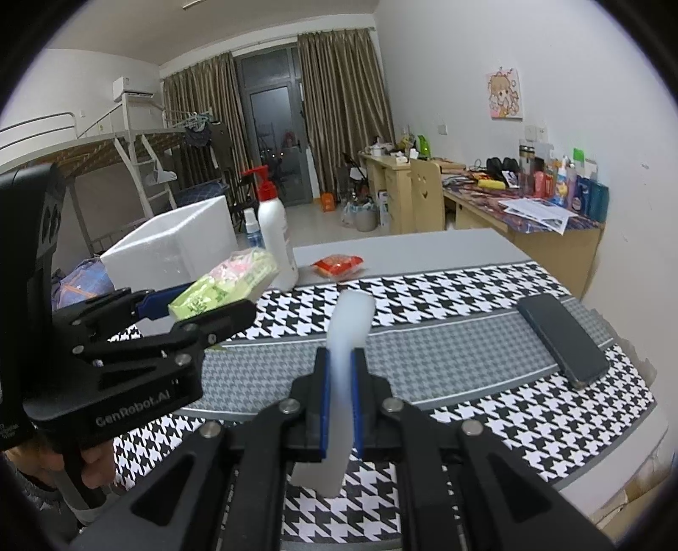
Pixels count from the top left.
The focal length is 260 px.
Measured from the camera, pixel 157,439 is 0.20 m away.
In this image, the depth of pixel 361,404 is roughly 0.08 m.
Given pixel 393,134 and pixel 397,70, the farther one from the lens is pixel 393,134.
Of the two, pixel 509,383 and pixel 348,134, the one nearest the camera is pixel 509,383.
The distance from the camera to pixel 347,235 is 2.59 m.
